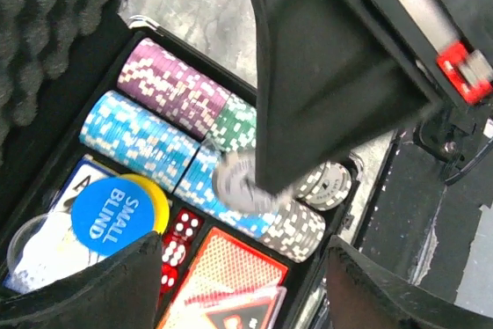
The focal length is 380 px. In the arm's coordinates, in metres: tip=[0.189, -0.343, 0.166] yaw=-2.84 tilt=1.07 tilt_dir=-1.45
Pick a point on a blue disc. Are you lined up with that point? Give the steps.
Blue disc: at (112, 208)
Where the gripper would land if lowered vertically: (196, 246)
Gap right in the image ≈ -0.057 m
Gap up in the image ≈ 0.023 m
Image right, in the arm's axes = (cos(yaw), sin(yaw)) = (cos(-2.84), sin(-2.84)) = (-0.955, -0.297)
Image up, in the arm's axes = (-sin(yaw), cos(yaw)) = (0.297, -0.955)
Move = gap right * image right + gap up * image up = -0.057 * (-0.955, -0.297) + 0.023 * (0.297, -0.955) = (0.061, -0.005) m
New position = tip + move = (0.189, -0.343) + (0.061, -0.005) = (0.250, -0.348) m
Length of the move = sqrt(0.061^2 + (-0.005)^2) = 0.061 m
Lined up (within 0.02 m)? 0.061 >= 0.02, so no
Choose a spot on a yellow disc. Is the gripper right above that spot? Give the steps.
Yellow disc: at (150, 187)
Where the gripper would land if lowered vertically: (196, 246)
Gap right in the image ≈ -0.034 m
Gap up in the image ≈ 0.038 m
Image right, in the arm's axes = (cos(yaw), sin(yaw)) = (cos(-2.84), sin(-2.84)) = (-0.955, -0.297)
Image up, in the arm's axes = (-sin(yaw), cos(yaw)) = (0.297, -0.955)
Move = gap right * image right + gap up * image up = -0.034 * (-0.955, -0.297) + 0.038 * (0.297, -0.955) = (0.044, -0.026) m
New position = tip + move = (0.189, -0.343) + (0.044, -0.026) = (0.233, -0.369) m
Length of the move = sqrt(0.044^2 + (-0.026)^2) = 0.051 m
Lined up (within 0.02 m)? 0.051 >= 0.02, so no
